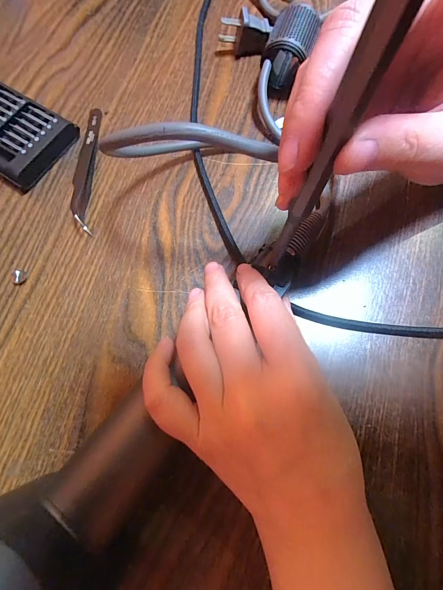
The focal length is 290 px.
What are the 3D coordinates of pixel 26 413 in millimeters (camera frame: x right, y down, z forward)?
(-120, 72, 181)

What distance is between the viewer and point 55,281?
8.08 inches

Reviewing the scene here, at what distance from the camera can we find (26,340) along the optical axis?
0.635ft

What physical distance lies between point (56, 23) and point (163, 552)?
42.7 cm

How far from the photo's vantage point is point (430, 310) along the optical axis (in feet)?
0.638

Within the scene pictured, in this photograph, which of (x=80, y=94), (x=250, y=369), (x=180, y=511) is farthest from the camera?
(x=80, y=94)

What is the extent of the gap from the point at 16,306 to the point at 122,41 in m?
0.253

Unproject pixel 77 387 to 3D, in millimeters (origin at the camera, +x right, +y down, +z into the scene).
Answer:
(-90, 58, 185)

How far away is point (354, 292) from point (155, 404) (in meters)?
0.149

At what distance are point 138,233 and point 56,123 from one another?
0.110m

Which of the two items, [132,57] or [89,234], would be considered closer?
[89,234]

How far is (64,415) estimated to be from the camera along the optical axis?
180 mm

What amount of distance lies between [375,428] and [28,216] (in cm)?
27.7

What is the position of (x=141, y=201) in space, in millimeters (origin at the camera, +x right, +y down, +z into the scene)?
(-60, -71, 223)

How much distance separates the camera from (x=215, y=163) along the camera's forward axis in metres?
0.231

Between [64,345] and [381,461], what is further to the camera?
[64,345]

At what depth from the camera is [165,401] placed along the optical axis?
12.4 cm

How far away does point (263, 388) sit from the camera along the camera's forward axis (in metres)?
0.111

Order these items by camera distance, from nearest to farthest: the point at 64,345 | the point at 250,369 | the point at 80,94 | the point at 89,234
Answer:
1. the point at 250,369
2. the point at 64,345
3. the point at 89,234
4. the point at 80,94

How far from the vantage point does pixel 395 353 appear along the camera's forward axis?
0.188 metres

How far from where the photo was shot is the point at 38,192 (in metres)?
0.227

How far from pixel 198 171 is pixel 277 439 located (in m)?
0.195

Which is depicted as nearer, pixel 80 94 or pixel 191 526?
pixel 191 526
